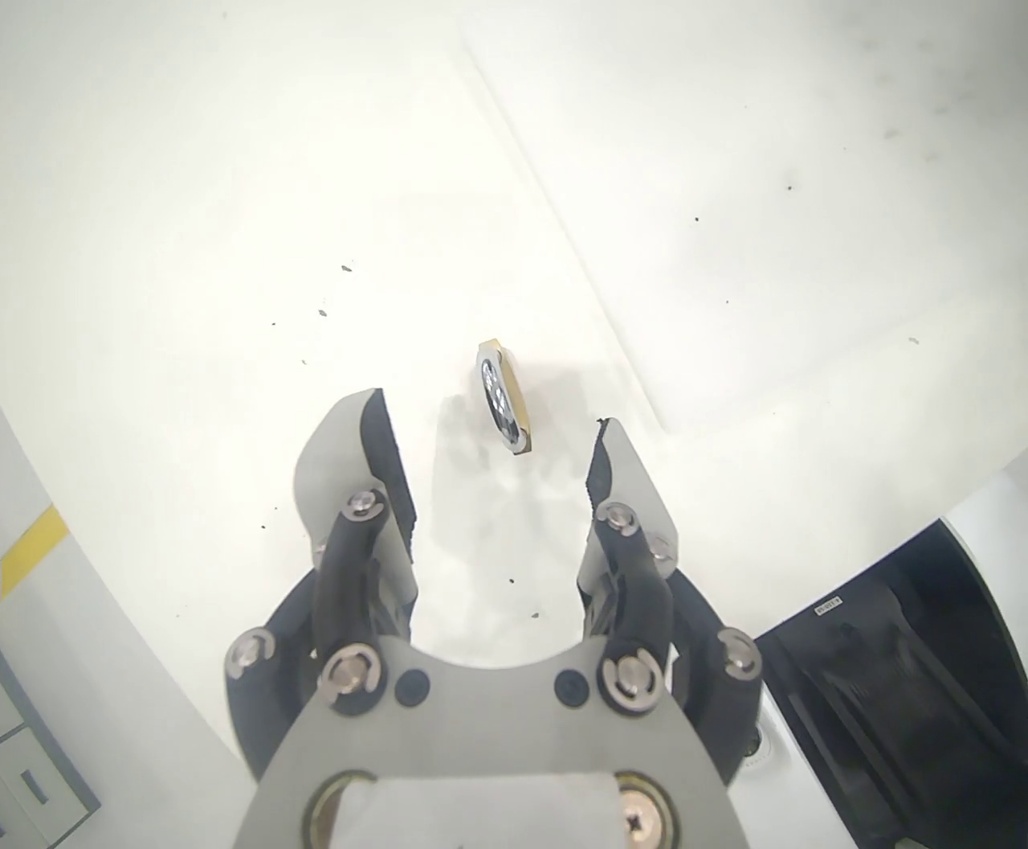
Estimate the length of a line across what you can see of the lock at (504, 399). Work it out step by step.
Real span: about 4.6 cm
Opposite edges: (487, 341), (521, 453)
Span in pixels = sqrt((521 - 487)^2 + (453 - 341)^2) = 117 px
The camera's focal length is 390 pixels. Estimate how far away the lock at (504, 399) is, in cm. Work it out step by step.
Depth = focal length * real span / span in pixels = 390 * 4.6 / 117 = 15.3 cm
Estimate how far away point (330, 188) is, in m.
0.175
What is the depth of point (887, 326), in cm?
15.6
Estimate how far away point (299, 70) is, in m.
0.171
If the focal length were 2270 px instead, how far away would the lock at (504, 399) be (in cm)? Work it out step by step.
Depth = focal length * real span / span in pixels = 2270 * 4.6 / 117 = 89.2 cm
